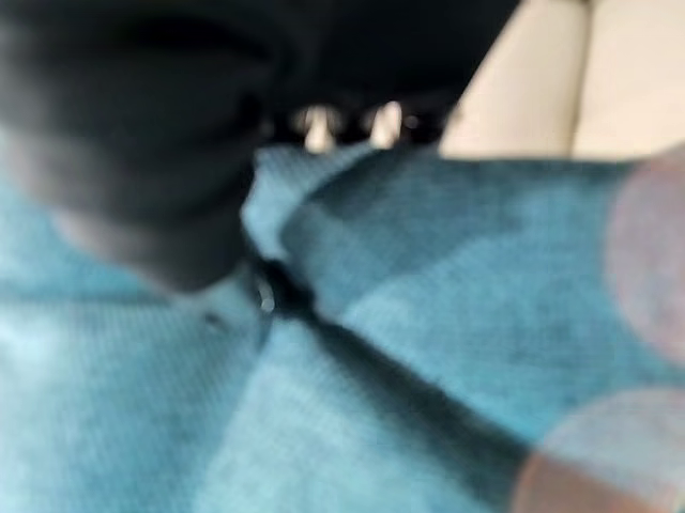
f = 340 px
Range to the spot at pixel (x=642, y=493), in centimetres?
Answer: 8.4 cm.
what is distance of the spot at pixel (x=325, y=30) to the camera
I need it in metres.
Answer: 0.057 m.
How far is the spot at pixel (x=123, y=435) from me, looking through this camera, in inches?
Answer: 4.6 in.
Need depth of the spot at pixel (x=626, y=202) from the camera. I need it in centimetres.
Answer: 9.7 cm.
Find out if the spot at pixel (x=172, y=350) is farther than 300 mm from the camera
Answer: No.
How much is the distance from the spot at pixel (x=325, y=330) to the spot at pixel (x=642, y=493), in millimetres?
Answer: 94 mm.
